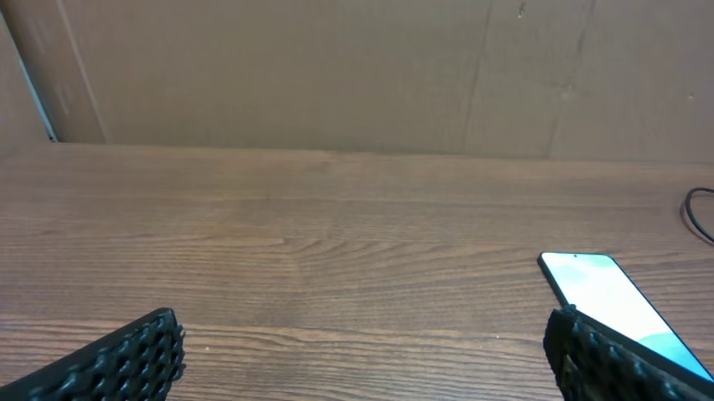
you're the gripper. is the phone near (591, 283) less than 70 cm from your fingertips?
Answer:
Yes.
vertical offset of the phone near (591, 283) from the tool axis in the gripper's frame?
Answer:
Down 14.7 cm.
